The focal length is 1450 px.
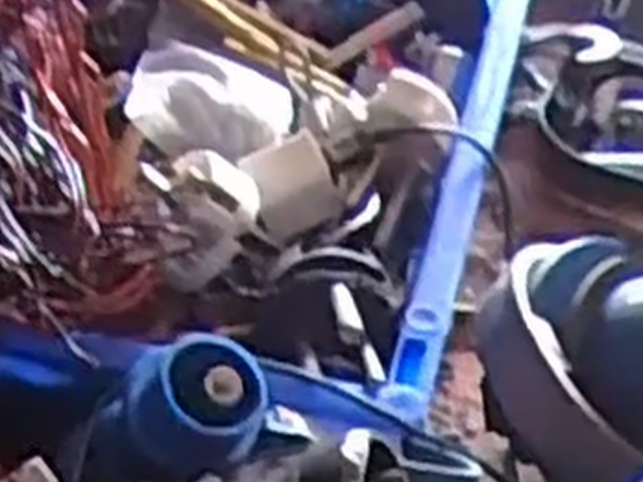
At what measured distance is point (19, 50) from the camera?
0.541 metres

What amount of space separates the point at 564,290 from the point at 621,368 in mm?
41

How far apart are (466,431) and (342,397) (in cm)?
12.7

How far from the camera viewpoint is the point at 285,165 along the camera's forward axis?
556 mm

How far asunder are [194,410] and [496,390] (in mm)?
140

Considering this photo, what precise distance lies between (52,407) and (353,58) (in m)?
0.223

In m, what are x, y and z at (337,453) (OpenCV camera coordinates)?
(0.004, 0.055, 0.380)

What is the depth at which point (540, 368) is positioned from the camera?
507 mm

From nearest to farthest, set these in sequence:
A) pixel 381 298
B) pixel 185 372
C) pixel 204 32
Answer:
pixel 185 372 < pixel 381 298 < pixel 204 32

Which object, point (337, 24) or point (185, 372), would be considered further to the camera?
point (337, 24)

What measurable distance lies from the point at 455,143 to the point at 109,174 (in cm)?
13.6

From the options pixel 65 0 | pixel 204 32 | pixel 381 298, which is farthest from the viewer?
pixel 204 32

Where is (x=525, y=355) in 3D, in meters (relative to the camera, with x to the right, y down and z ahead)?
(0.072, 0.040, 0.512)

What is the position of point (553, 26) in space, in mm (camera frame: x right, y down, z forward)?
(121, -112, 755)

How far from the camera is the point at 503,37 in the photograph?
65.3 centimetres

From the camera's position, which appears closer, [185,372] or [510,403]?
[185,372]

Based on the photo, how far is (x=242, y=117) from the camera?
23.79 inches

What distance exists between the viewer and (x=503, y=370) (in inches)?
20.56

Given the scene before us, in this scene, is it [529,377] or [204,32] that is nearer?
[529,377]

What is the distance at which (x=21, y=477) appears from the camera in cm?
44.3

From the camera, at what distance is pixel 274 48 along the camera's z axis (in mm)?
644

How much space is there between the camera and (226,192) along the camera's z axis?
0.520m

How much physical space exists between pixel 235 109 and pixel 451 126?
0.092m
